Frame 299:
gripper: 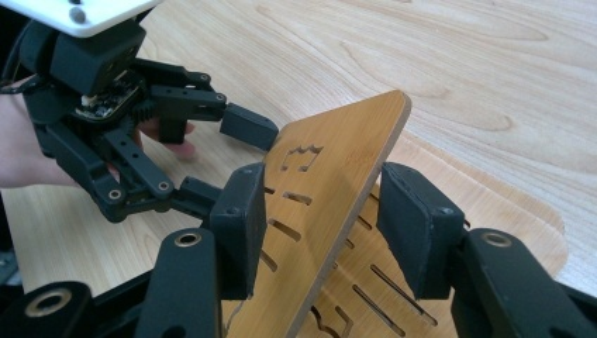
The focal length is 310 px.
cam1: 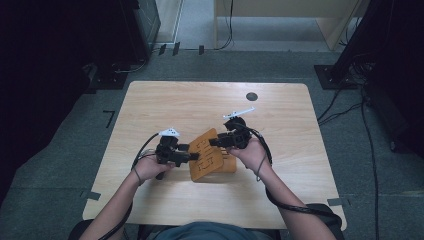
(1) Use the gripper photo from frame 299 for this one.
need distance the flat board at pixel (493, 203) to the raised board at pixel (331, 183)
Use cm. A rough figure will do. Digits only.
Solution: 10
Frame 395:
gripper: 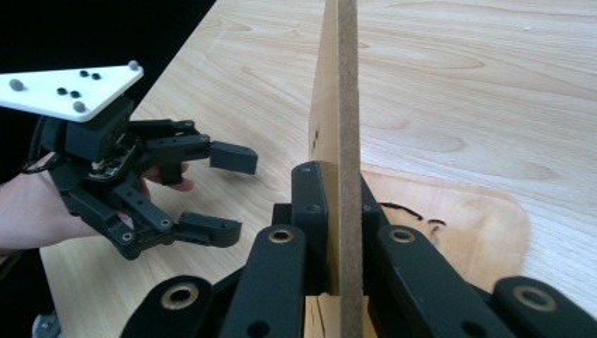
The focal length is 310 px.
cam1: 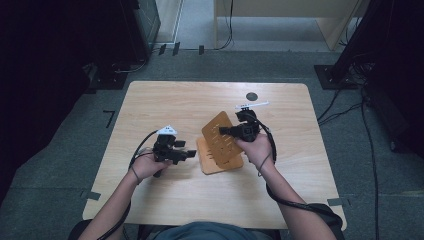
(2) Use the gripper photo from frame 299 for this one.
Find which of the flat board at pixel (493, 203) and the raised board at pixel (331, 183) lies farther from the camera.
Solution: flat board
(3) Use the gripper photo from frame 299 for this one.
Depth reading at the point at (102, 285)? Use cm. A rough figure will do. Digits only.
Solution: 25
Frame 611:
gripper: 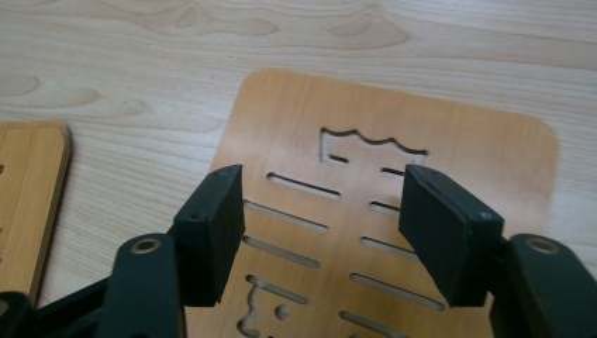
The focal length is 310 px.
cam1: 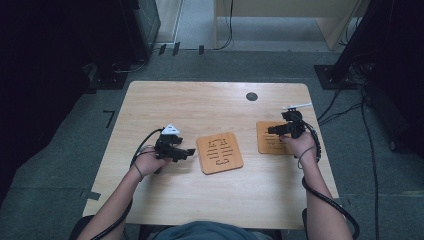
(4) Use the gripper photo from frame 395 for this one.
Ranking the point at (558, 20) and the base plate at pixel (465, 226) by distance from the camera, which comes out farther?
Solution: point at (558, 20)
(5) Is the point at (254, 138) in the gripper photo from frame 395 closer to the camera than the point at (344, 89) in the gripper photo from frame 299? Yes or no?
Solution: No.
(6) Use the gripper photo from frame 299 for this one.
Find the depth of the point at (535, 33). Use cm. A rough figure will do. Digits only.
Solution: 19
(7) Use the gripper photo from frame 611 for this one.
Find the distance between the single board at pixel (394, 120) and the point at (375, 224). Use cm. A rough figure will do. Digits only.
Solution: 5
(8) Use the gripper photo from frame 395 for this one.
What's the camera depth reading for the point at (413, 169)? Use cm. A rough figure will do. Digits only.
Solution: 21
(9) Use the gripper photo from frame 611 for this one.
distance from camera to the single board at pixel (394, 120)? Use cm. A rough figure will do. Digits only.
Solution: 14
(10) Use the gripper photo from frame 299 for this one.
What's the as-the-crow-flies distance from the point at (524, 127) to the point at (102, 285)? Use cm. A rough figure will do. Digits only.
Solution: 32
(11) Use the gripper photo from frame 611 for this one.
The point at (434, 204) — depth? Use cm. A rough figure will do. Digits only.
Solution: 8
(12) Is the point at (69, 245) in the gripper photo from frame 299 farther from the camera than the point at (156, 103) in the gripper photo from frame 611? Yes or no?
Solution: Yes.
